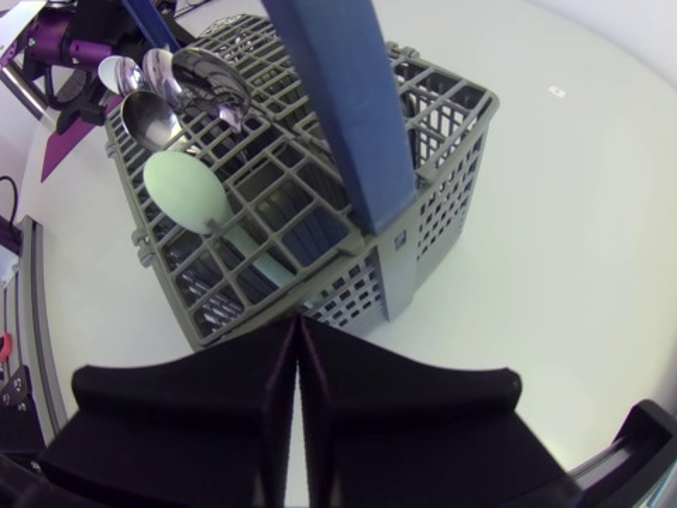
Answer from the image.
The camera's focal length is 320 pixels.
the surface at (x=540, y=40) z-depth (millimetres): 302
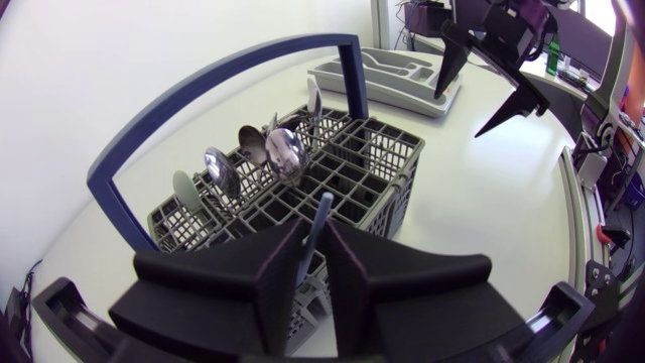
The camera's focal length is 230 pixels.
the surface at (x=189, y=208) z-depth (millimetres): 159
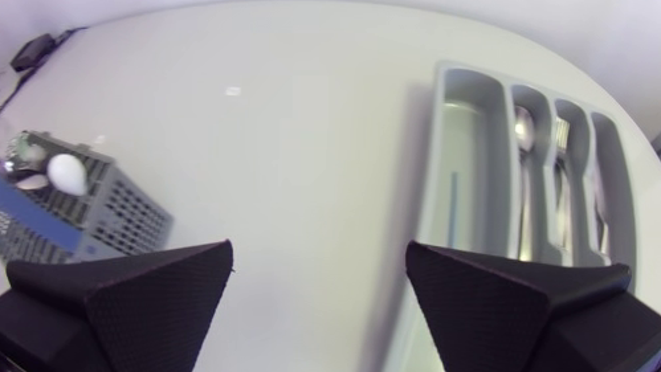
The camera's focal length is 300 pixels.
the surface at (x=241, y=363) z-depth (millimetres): 230
